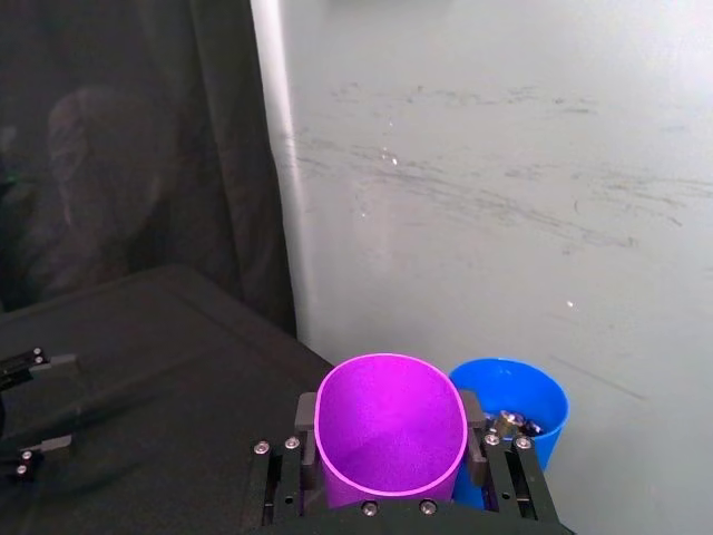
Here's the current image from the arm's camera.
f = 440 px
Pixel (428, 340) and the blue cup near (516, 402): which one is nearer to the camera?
blue cup near (516, 402)
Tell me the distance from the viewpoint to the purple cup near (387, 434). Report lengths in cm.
17.3
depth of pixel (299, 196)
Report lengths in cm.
98.7
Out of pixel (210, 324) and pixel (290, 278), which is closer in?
pixel (210, 324)
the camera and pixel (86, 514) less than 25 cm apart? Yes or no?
No
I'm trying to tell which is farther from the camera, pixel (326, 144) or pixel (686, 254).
pixel (326, 144)
